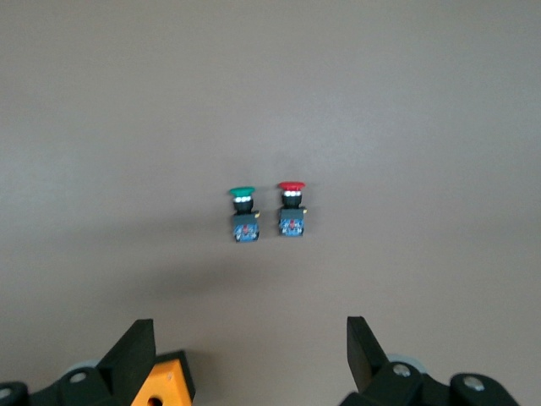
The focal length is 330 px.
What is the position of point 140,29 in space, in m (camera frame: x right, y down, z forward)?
(-0.191, -0.254, 0.471)

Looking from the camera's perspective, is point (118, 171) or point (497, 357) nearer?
point (118, 171)

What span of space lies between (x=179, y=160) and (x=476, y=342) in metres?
0.550

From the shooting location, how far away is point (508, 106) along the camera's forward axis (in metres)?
0.483

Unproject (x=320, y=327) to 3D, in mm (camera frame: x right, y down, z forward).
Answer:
(77, 196, 518)

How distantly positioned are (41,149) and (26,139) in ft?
0.085

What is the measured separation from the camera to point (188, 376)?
1.666ft

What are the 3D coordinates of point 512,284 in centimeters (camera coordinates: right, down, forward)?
(37.9, 12.7, 51.1)

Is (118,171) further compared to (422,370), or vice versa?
(422,370)

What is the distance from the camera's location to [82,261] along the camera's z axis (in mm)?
506

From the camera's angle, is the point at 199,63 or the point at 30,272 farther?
the point at 30,272

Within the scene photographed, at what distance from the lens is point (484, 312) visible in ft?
1.692

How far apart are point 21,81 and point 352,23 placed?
19.43 inches

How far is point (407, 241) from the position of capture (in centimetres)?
50.4

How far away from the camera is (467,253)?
1.659ft

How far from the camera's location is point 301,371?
0.525m

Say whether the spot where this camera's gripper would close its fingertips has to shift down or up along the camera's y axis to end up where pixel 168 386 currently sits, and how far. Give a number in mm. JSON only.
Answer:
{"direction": "down", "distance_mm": 199}

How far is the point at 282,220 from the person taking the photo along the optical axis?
0.473m

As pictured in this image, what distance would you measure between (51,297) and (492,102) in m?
0.739

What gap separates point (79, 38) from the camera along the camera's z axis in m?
0.472

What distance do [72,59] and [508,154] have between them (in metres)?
0.665

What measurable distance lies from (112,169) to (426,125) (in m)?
0.475

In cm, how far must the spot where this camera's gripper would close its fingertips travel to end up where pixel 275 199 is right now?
34.0

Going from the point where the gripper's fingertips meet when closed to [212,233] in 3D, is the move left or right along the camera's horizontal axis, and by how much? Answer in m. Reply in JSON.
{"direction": "left", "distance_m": 0.081}

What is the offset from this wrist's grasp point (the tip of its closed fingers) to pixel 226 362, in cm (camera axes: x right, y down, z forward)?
(-6.4, 19.4, 35.9)
